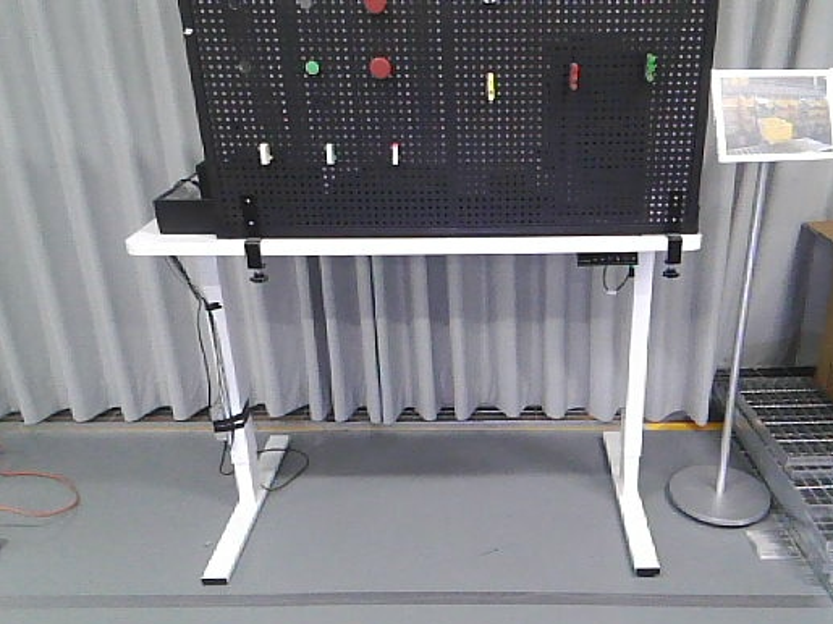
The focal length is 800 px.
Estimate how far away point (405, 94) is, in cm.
151.9
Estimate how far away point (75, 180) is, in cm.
230.7
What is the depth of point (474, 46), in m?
1.490
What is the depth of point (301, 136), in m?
1.558
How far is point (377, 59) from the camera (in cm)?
149.3
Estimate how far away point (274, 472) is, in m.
2.367
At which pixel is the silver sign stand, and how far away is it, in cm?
(762, 117), 179.6 cm
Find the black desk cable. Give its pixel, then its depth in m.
(207, 377), 2.655 m
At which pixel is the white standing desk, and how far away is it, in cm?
(249, 450), 216.3 cm
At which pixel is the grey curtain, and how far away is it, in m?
(94, 328), 2.564 m
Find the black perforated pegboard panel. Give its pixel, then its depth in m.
(338, 117), 1.547 m
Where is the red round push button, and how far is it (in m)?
(380, 68), 1.493 m
